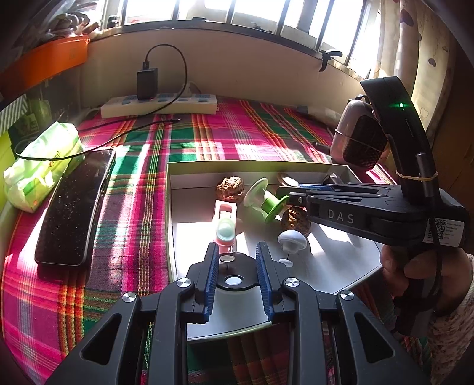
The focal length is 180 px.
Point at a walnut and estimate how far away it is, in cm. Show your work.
Location: (231, 190)
Endpoints: (216, 186), (244, 191)
Size in the image = √((244 - 216)² + (191 - 186)²) = 28 px
Actual size ≈ 2.6 cm
Distance = focal length · actual size / size in the image = 180 · 2.6 / 28 = 16.7 cm
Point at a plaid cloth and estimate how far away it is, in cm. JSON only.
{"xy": [240, 130], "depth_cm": 31.5}
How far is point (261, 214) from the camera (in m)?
0.185
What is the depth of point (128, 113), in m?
0.297
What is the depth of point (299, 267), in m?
0.152
